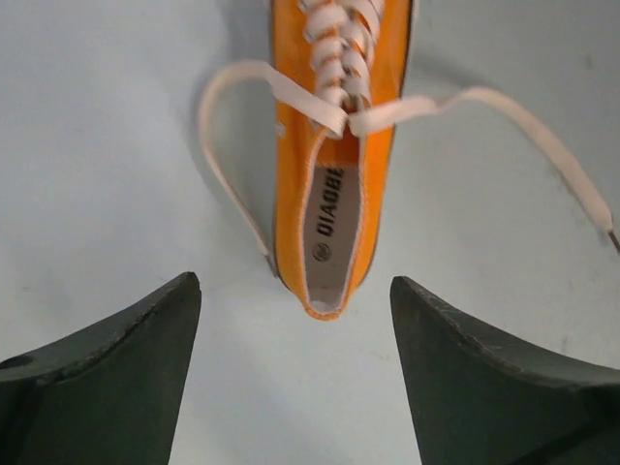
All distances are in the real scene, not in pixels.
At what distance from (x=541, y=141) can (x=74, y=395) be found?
296mm

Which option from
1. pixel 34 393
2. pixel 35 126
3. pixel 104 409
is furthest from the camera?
pixel 35 126

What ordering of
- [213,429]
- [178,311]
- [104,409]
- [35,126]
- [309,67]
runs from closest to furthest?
[104,409] < [178,311] < [309,67] < [35,126] < [213,429]

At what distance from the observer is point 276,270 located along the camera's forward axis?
0.923 feet

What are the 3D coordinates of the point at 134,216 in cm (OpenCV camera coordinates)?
(-12.0, -1.1, 27.9)

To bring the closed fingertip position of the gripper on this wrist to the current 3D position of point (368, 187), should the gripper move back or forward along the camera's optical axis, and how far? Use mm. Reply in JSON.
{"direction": "forward", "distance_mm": 71}

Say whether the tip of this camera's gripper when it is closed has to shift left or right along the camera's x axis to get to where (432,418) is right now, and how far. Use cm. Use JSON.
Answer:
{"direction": "right", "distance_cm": 3.8}

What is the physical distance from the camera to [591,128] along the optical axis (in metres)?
0.278

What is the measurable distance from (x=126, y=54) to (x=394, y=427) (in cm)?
31.6

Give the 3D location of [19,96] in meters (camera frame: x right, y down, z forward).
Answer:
(-0.193, -0.090, 0.268)

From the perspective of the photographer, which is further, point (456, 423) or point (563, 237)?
point (563, 237)

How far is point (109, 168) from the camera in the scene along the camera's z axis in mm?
275

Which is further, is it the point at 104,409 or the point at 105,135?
the point at 105,135

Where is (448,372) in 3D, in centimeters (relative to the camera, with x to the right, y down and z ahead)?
(3.1, 3.1, 9.4)

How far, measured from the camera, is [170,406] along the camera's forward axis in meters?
0.119

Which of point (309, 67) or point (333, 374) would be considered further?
point (333, 374)

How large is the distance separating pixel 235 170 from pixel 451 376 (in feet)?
0.705

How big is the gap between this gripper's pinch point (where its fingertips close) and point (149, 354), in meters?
0.059

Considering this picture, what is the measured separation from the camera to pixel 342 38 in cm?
20.3

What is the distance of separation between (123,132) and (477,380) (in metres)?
0.266

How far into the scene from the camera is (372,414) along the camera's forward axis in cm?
29.9

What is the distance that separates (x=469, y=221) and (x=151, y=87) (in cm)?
22.9

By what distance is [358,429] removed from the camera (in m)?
0.301

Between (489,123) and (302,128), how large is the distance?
0.141 m

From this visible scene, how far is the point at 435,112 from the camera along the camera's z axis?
0.268 metres

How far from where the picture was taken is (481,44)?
0.270 meters

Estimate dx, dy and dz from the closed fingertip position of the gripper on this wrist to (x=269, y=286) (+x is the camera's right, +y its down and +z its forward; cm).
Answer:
(-2.1, 1.9, 13.7)
